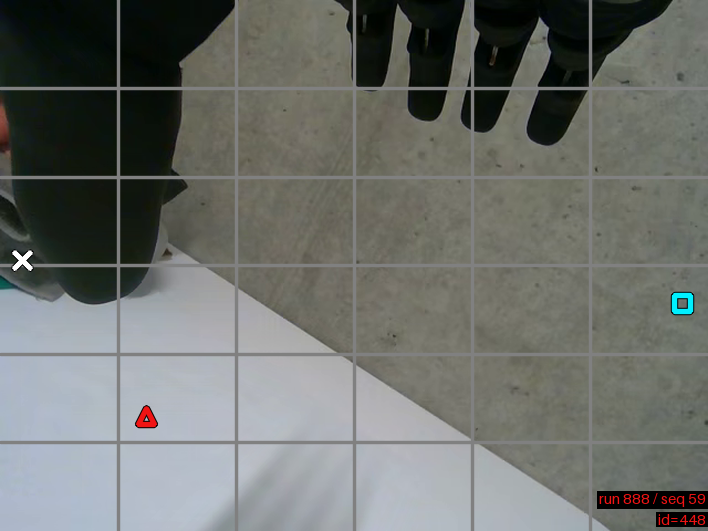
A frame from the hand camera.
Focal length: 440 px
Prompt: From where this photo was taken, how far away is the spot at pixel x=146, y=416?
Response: Approximately 39.8 cm.

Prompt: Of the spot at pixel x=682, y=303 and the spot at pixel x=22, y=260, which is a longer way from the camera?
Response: The spot at pixel x=682, y=303.

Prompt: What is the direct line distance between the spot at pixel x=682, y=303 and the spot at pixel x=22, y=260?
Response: Approximately 82.8 cm.

